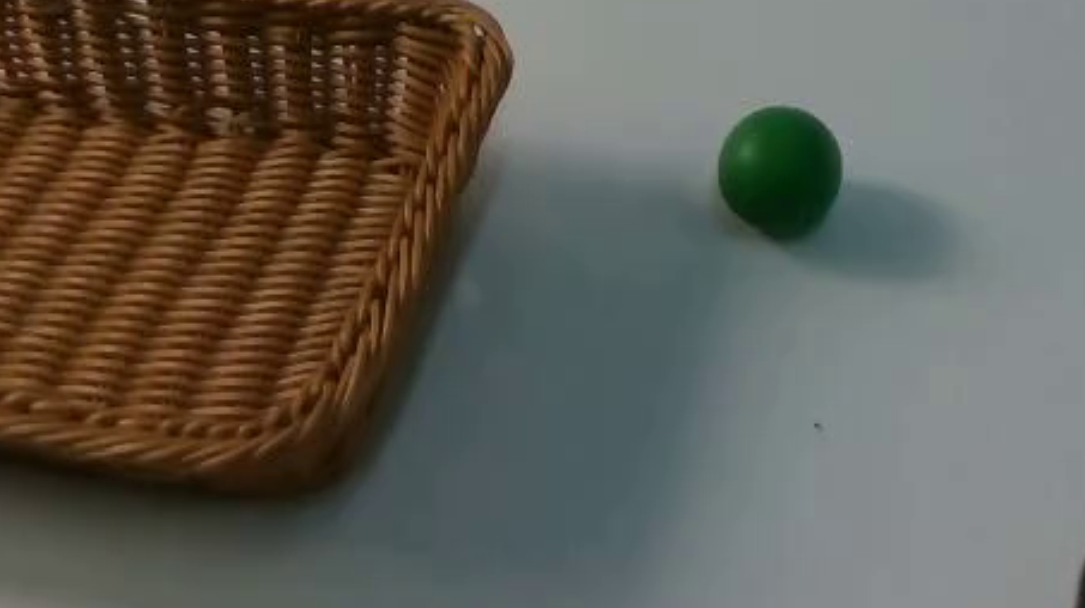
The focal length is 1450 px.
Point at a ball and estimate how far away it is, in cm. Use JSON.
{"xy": [779, 168], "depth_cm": 49.7}
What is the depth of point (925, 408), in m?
0.47
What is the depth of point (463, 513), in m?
0.45
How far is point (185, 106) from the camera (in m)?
0.56
